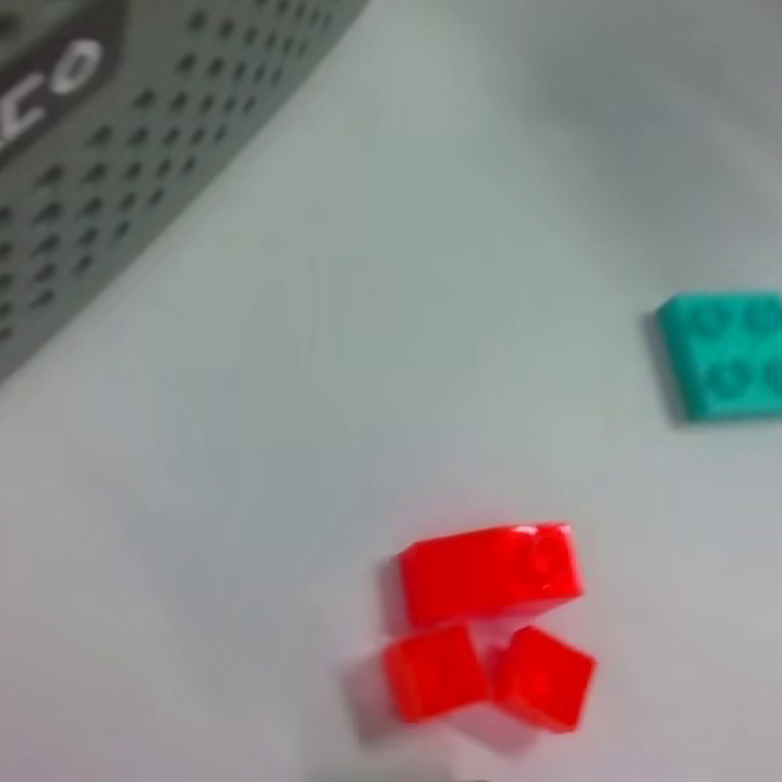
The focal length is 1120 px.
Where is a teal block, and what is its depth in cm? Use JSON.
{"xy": [740, 367], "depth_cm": 27.4}
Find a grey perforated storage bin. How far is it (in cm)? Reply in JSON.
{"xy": [13, 81], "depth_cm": 13.4}
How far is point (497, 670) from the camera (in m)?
0.233
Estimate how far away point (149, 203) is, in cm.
21.4
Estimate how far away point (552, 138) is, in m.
0.300
